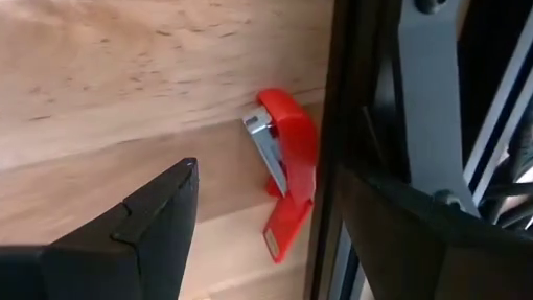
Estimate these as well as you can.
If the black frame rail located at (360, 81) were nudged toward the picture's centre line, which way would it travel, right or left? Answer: left
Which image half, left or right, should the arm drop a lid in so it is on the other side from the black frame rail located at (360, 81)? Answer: left
